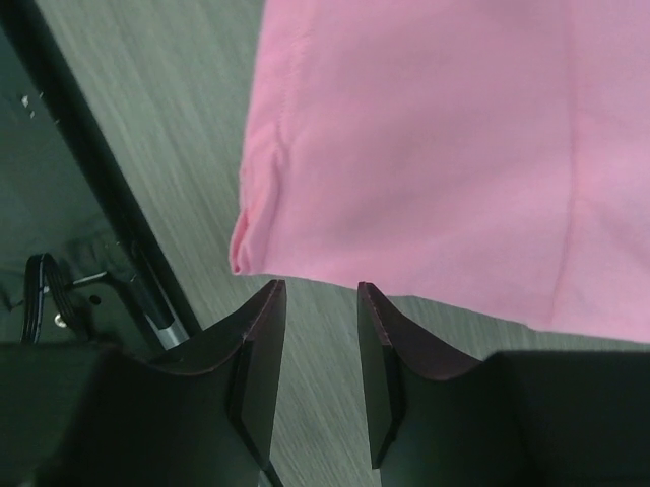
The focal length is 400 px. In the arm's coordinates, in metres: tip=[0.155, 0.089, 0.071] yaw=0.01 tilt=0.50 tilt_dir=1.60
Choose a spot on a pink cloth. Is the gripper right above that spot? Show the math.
Pink cloth: pixel (448, 151)
Going straight down, the gripper lands at: (322, 232)
Error right in the image ≈ 0.060 m
Error up in the image ≈ 0.042 m
Image right, in the arm's axes = (cos(yaw), sin(yaw)) = (cos(0.01), sin(0.01)) = (1.000, 0.010)
Image up, in the arm's axes = (-sin(yaw), cos(yaw)) = (-0.010, 1.000)
Move = error right * image right + error up * image up = 0.060 * (1.000, 0.010) + 0.042 * (-0.010, 1.000) = (0.060, 0.043) m
New position = tip + move = (0.155, 0.089) + (0.060, 0.043) = (0.215, 0.132) m
Distance to move = sqrt(0.060^2 + 0.043^2) = 0.074 m
Lined up (within 0.02 m)? 0.074 >= 0.02, so no
